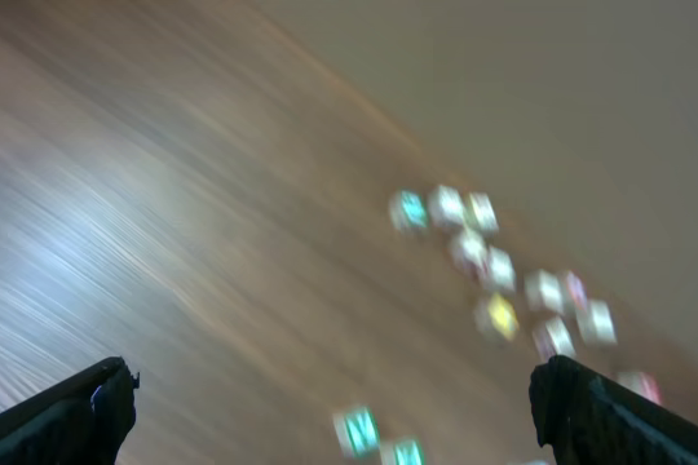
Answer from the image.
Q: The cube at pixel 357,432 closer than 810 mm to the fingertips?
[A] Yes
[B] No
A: [A]
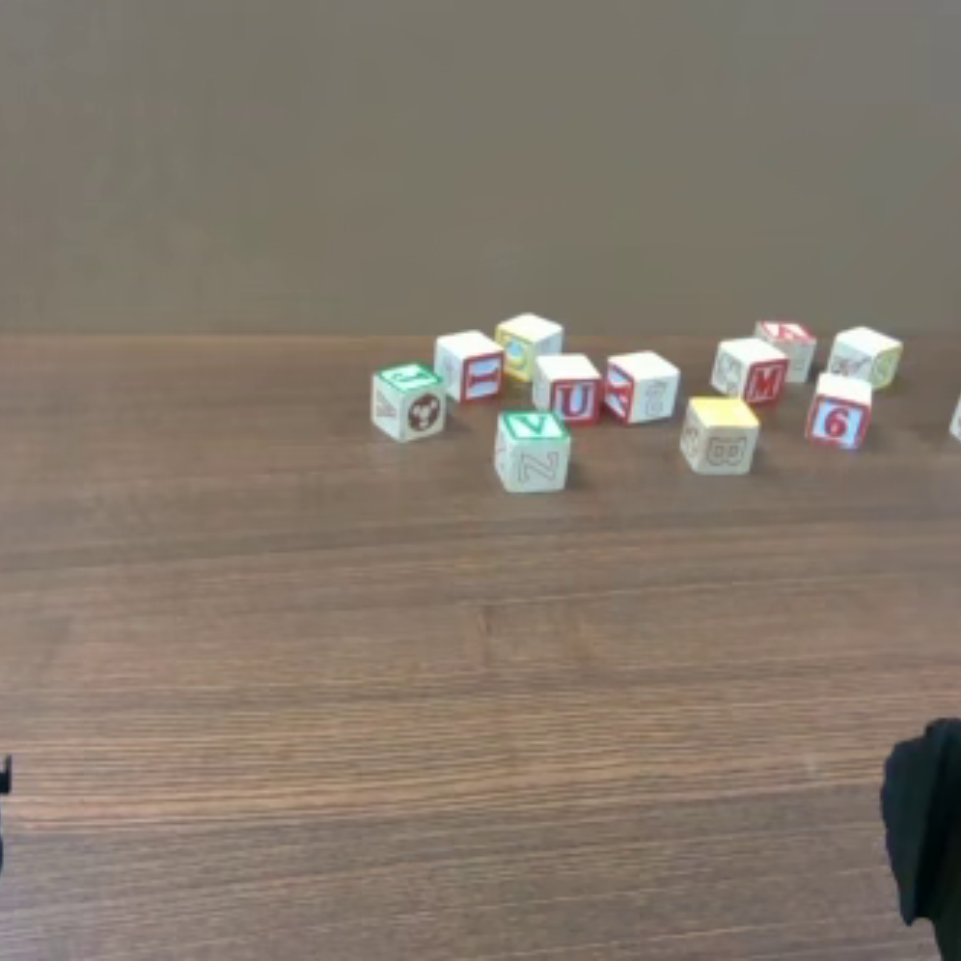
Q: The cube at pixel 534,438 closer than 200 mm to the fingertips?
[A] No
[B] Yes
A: [A]
